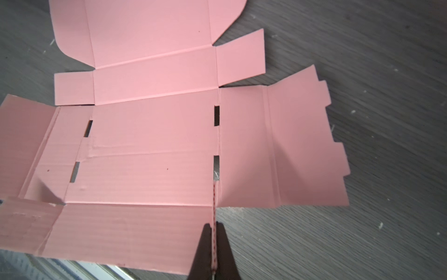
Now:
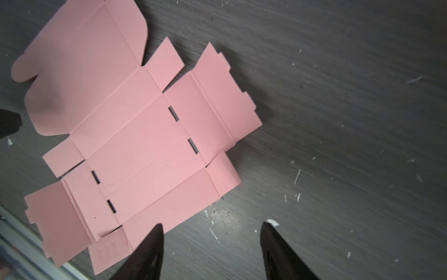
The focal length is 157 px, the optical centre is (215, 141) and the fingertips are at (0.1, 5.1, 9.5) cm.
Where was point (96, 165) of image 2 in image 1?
[99, 117]
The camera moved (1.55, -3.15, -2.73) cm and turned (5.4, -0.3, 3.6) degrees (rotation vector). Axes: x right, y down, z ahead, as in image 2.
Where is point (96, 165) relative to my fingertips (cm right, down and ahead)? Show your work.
Same point in image 1: (99, 117)
Lens distortion: small, but non-square pixels can throw off triangulation
Estimated depth ≈ 21.8 cm
Right of the camera ≈ -16.6 cm
Down from the camera ≈ 3.1 cm
Offset = (right, down, depth) - fingertips = (-16.6, 3.1, 21.8) - (0.1, 5.1, 9.5) = (-16.7, -2.0, 12.3) cm
Between the fingers? no
